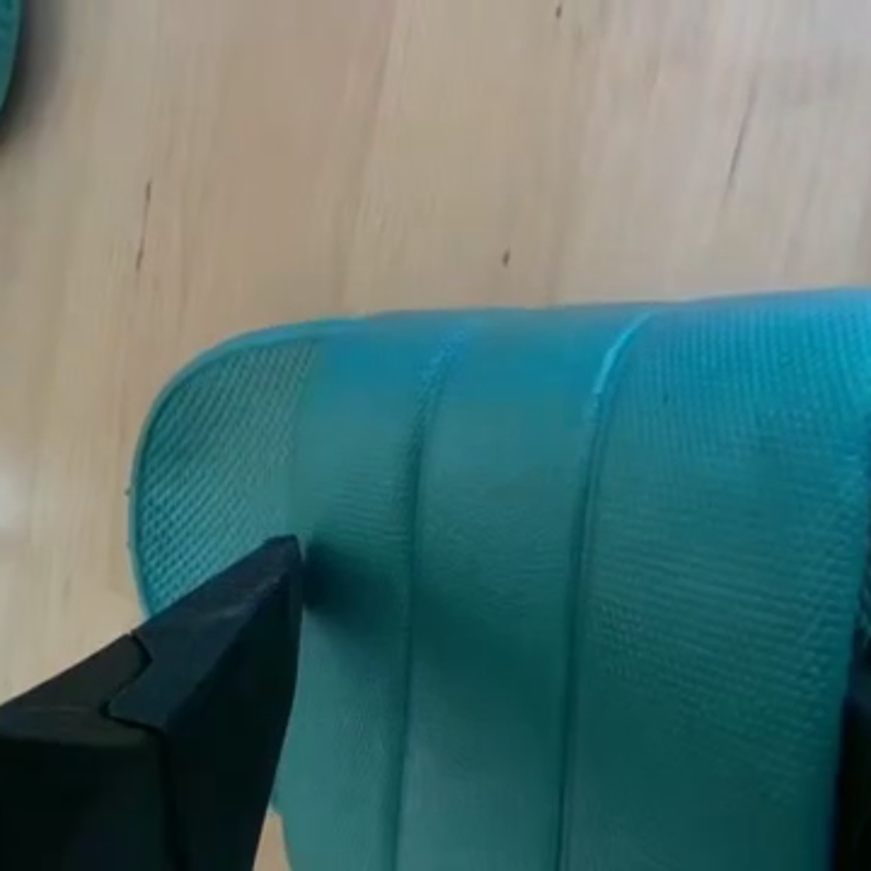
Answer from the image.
How far would the fingers have to move in a straight line to touch the strap near column 589, row 533 (mm)? Format: JSON
=> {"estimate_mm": 30}
